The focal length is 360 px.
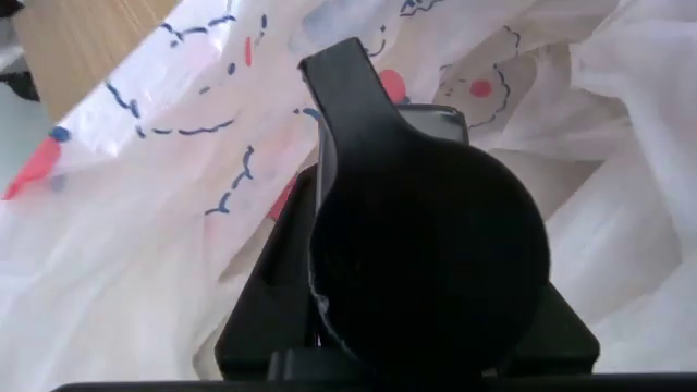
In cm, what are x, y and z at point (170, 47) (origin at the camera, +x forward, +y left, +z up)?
(11.6, 5.8, 4.8)

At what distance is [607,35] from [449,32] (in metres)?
0.069

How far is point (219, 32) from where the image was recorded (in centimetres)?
11.9

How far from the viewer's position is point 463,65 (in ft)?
0.641

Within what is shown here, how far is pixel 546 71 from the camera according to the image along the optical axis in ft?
0.577

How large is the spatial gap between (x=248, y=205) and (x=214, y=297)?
5.1cm

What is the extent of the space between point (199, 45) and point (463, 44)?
0.133 metres

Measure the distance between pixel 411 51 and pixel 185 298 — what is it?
0.174 meters

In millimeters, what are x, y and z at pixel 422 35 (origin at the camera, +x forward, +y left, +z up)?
(187, -39, 84)

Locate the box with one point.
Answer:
(440, 123)

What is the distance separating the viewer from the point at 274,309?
0.247 feet

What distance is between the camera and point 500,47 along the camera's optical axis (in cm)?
18.6

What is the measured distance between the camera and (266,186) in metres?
0.187

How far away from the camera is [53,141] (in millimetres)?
114

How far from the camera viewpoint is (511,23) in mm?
178

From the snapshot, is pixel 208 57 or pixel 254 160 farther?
pixel 254 160

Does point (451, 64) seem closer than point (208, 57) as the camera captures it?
No

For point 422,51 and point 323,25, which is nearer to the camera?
point 323,25
